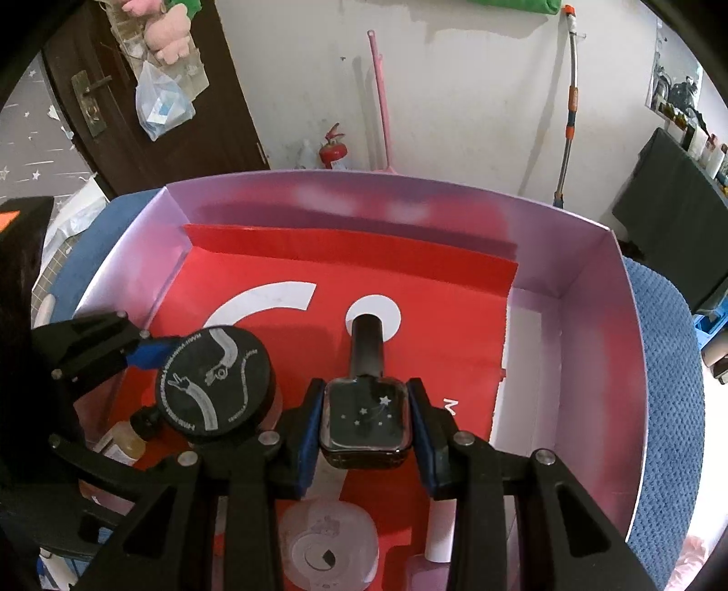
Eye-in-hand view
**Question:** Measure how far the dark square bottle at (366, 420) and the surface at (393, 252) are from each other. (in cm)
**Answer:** 9.9 cm

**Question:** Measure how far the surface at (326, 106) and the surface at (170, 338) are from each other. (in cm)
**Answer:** 123.8 cm

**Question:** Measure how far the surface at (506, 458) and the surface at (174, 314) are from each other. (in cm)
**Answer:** 23.2 cm

